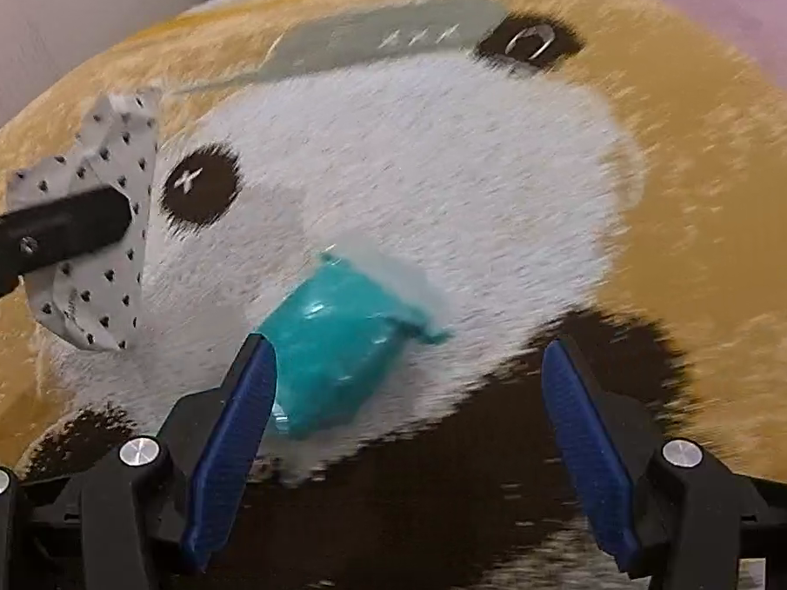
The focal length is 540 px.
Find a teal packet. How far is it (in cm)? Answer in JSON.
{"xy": [339, 334], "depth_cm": 14.6}
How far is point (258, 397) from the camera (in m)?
0.104
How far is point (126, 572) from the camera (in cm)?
5.0
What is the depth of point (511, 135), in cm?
22.3
